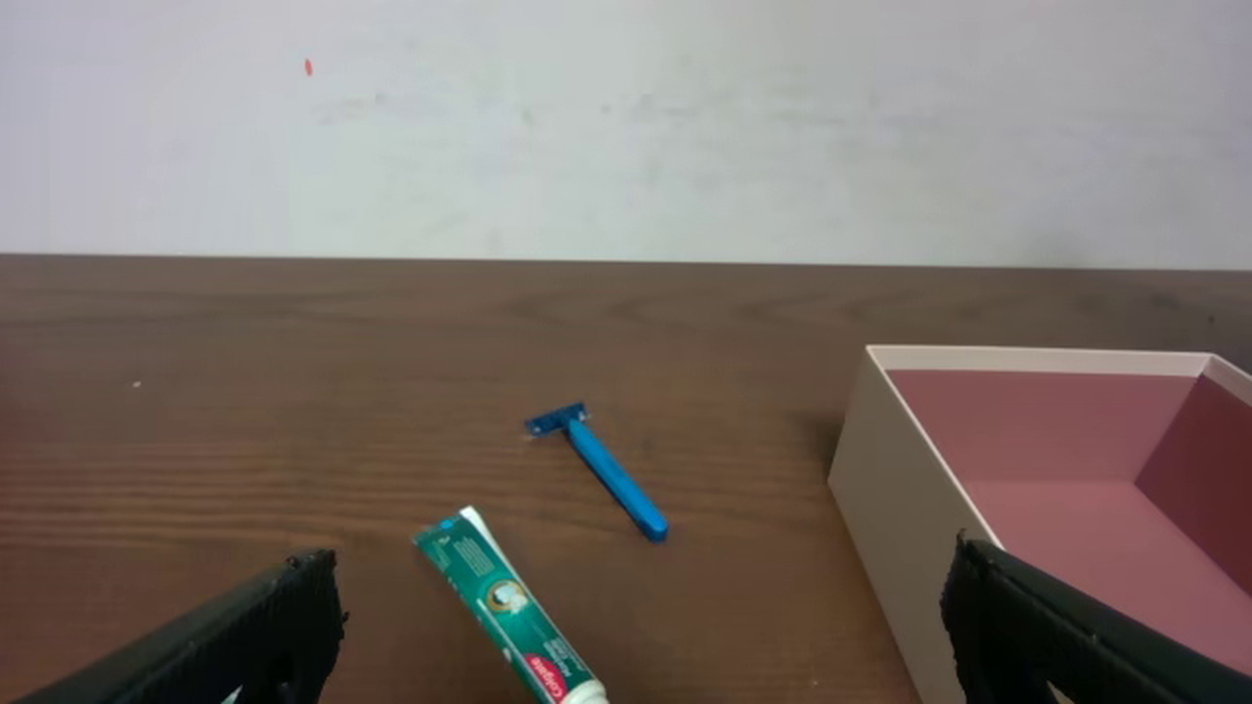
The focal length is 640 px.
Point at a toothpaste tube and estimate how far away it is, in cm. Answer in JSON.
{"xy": [458, 546], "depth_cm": 29.8}
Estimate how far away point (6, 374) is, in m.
0.42
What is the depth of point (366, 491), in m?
0.34
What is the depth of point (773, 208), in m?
0.61
